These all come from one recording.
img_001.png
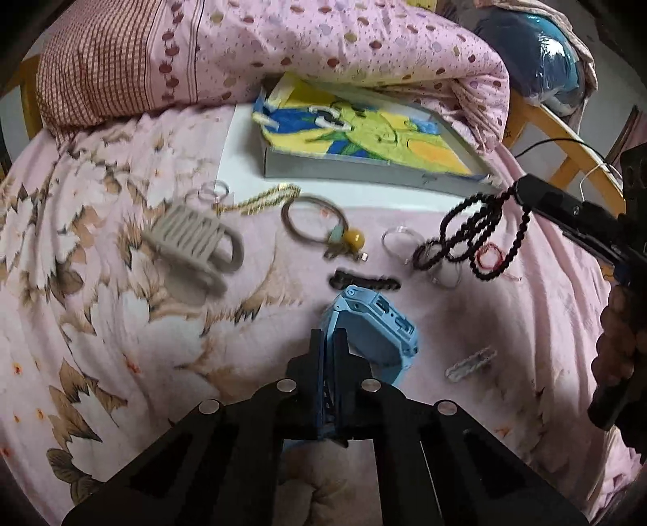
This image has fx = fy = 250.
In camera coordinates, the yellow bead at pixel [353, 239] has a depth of 0.186 metres.
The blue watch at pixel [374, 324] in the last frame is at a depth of 0.127 metres.
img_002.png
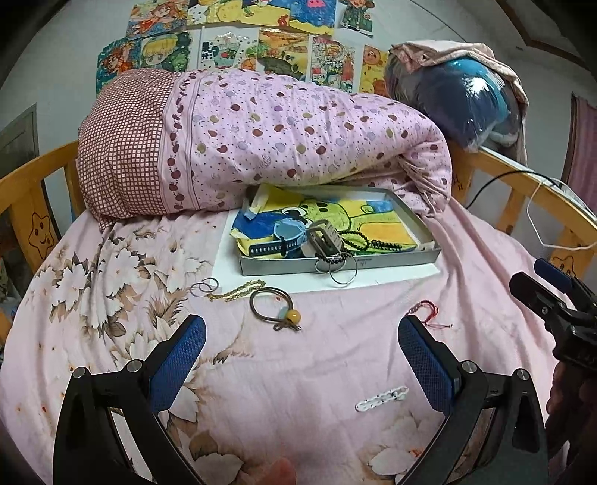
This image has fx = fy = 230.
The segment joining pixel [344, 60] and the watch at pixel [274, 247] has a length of 1.207 metres.
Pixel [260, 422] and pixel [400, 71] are 0.957 metres apart.
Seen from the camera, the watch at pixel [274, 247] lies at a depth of 0.319 metres.
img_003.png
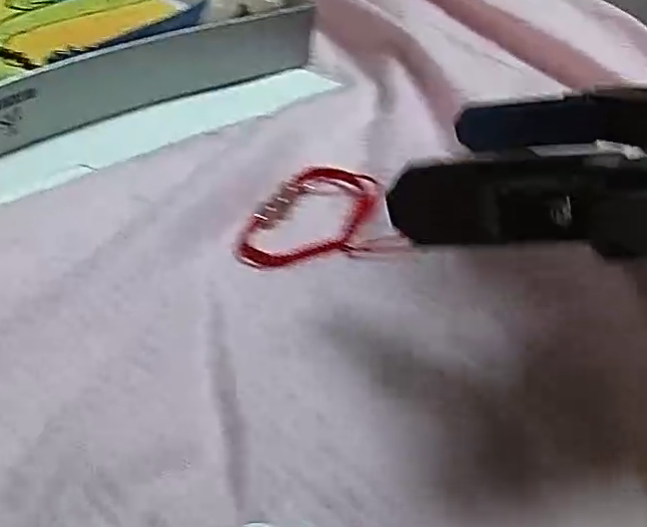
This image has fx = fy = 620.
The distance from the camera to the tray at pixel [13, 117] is 0.207 metres.
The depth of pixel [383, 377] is 0.153 metres.
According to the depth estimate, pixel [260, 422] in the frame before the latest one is 0.162 metres from the camera.
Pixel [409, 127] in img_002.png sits 0.405 metres from the camera.
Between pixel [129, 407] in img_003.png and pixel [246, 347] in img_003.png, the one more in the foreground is pixel [129, 407] in img_003.png.
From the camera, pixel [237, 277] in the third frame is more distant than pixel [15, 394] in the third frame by 0.044 metres.
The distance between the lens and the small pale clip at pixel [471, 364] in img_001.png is 0.162 metres.
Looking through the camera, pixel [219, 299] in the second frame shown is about 0.283 metres away.
